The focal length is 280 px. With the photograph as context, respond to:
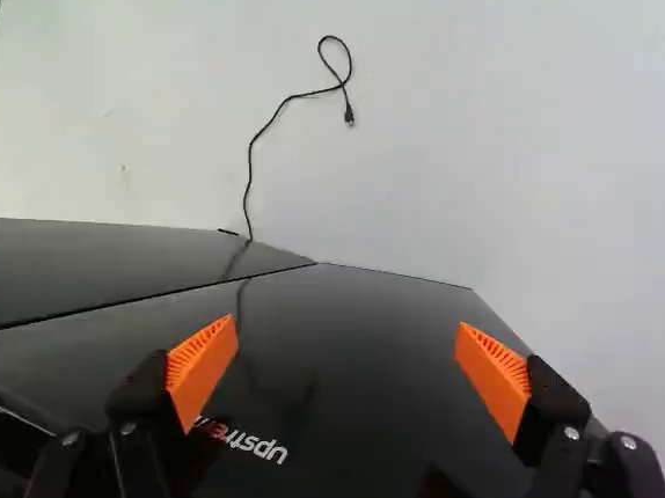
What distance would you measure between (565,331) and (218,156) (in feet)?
3.984

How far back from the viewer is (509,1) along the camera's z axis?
741mm

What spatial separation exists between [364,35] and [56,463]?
1.068 meters

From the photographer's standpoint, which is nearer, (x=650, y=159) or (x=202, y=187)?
(x=650, y=159)

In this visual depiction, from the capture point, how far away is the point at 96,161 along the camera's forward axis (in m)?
1.227

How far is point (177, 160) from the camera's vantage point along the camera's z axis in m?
1.092

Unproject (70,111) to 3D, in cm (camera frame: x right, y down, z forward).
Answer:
(-114.7, -59.8, 127.8)

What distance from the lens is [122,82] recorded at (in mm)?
1174

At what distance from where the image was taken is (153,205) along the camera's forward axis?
113.3 centimetres

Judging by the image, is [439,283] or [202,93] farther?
[202,93]

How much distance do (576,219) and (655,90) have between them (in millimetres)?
357

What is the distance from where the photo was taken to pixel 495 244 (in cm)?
74.5

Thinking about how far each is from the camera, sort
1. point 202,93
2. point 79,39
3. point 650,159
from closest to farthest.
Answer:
point 650,159 < point 202,93 < point 79,39

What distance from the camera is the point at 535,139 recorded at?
0.720 metres

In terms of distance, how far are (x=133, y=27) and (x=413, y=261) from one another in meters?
1.401

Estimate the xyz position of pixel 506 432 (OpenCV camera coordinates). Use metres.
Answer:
(0.078, 0.083, 0.114)

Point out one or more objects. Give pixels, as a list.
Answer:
- thin black cable (250,162)

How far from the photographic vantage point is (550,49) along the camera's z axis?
0.710m
